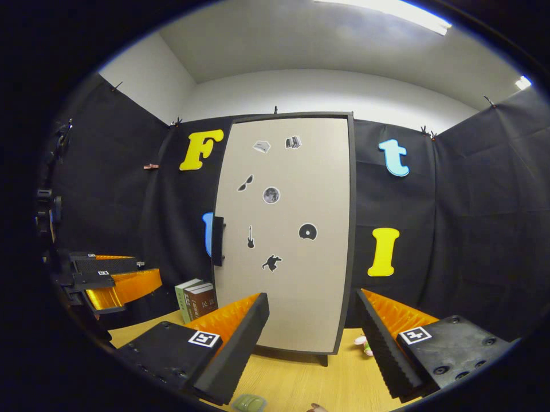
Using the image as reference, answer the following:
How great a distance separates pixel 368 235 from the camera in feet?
2.739

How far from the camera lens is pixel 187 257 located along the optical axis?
88.9cm

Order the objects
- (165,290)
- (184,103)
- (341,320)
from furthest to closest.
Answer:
(184,103)
(165,290)
(341,320)

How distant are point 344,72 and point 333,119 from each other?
1211 mm

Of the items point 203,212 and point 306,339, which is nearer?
point 306,339

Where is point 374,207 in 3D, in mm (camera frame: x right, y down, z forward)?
(510, 6, 850)

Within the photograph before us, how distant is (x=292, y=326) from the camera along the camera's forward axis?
37.6 centimetres

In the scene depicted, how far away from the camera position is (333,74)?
3.477ft

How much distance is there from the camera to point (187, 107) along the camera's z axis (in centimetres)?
119.6

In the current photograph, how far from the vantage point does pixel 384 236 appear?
2.680 ft

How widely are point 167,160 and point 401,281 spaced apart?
1642 mm

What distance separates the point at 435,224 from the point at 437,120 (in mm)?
925

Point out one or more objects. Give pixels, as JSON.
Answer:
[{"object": "light wooden tabletop", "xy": [294, 384]}, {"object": "pale beige door", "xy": [286, 229]}]

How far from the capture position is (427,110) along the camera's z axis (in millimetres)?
858

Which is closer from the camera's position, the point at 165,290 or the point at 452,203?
the point at 452,203

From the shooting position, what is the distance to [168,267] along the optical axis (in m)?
0.915

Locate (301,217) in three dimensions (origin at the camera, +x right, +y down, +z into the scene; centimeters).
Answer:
(5.7, 2.8, 40.3)

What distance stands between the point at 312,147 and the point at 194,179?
2.517 ft
